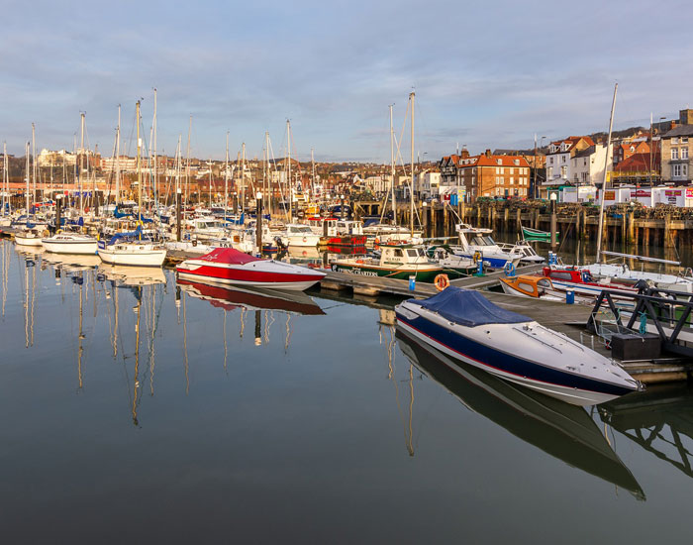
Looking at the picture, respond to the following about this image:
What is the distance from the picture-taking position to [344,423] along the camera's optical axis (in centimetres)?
1242

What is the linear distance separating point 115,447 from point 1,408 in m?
4.18

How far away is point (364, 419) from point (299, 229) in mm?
41641

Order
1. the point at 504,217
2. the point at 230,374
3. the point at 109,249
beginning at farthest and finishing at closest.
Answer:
the point at 504,217 > the point at 109,249 > the point at 230,374

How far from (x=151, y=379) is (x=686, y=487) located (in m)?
12.9

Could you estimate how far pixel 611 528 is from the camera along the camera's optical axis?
28.0 feet

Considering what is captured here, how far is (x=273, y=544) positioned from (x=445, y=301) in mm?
10777

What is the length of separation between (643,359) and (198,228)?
4486cm

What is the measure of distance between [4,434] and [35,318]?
12769 mm

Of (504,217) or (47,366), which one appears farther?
(504,217)

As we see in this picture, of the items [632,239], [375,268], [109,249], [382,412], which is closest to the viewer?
[382,412]

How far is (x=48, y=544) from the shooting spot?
807 cm

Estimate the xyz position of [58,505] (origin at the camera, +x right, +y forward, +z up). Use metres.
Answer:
(-4.74, 9.05, -3.85)

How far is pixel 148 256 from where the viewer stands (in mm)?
38125

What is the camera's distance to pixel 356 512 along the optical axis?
8.88m

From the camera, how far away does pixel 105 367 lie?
1656cm

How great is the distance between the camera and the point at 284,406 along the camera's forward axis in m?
13.4

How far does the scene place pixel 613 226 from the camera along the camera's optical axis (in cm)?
5303

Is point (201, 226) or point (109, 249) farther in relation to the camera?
point (201, 226)

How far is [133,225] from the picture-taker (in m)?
50.3

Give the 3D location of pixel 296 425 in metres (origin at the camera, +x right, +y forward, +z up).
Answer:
(-1.12, 12.28, -3.42)

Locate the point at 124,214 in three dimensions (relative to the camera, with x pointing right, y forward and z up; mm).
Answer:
(-26117, 64500, 6806)

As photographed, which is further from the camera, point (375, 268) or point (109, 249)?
point (109, 249)
